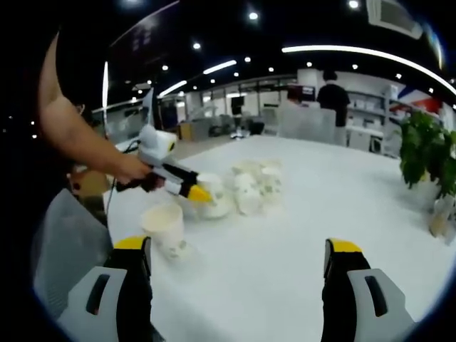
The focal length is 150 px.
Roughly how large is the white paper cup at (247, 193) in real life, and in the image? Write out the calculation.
True size: about 10.3 cm
Edges: (242, 173), (252, 214)
Size in the image = sqrt((252 - 242)^2 + (214 - 173)^2) = 42 px
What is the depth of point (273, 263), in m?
0.212
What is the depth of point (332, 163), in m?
0.590
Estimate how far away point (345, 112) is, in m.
1.640
